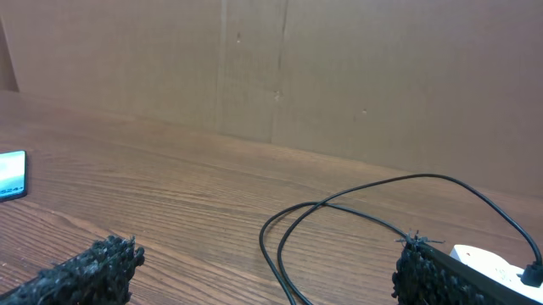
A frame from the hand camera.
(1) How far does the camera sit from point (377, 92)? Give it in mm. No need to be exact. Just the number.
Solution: 562
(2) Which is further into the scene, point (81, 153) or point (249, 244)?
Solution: point (81, 153)
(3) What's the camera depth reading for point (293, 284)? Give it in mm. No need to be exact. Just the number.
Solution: 310
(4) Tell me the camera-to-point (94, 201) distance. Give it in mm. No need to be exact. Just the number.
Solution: 406
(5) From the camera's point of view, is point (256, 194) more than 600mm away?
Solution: No
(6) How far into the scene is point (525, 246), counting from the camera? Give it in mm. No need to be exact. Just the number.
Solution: 409
